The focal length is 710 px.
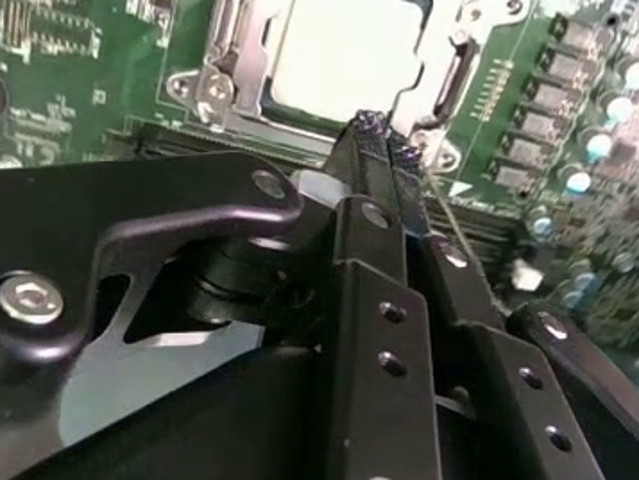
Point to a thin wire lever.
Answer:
[462,228]

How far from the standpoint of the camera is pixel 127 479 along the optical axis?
0.063 metres

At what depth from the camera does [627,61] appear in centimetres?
22.3

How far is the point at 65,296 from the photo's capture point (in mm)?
73

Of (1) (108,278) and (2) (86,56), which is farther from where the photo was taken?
(2) (86,56)

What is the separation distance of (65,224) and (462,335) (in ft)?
0.182

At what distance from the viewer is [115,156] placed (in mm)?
245

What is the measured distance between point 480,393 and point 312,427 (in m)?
0.027

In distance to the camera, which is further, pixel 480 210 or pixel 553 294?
pixel 553 294

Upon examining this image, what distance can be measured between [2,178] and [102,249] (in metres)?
0.015

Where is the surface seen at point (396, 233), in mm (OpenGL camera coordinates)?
(13, 1, -118)

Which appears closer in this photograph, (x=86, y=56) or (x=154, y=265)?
(x=154, y=265)

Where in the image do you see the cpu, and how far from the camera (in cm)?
(355, 40), 21.5 cm

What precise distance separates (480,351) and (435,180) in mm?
161

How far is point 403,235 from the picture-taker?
0.395 ft

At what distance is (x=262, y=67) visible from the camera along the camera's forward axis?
221mm

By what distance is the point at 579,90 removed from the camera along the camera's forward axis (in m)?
0.233

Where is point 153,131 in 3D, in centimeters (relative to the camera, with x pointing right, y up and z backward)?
(-5.7, 3.7, -24.1)

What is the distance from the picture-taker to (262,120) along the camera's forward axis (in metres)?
0.233
